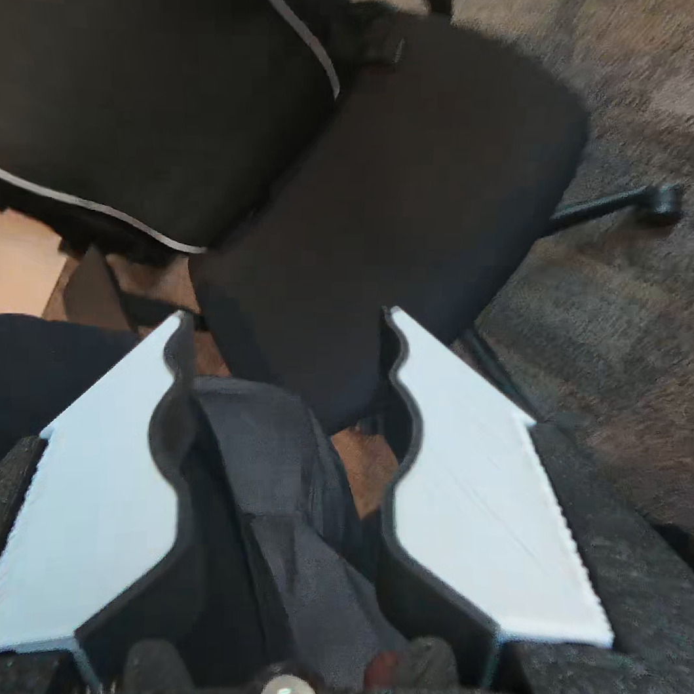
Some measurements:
> How far does the spot at x=527, y=164 lie from the point of view of this shot? Round it. Answer in a sentence.
Seen from the camera, the spot at x=527, y=164 lies at a depth of 57 cm.
> Compared with the spot at x=142, y=432, is the black office chair at x=378, y=176 farther from the camera?
yes
> Checking: how far is the spot at x=679, y=605 from my camera right now? Round it. Answer in a sentence.
Measured from the camera, the spot at x=679, y=605 is 7 cm away.
> Estimate the distance between the camera and the spot at x=510, y=187. Round it. Answer in a sentence.
The estimated depth of the spot at x=510, y=187 from the camera is 58 cm.
> Quick sanity check: the spot at x=212, y=460 more than 10 cm out from the camera?
yes
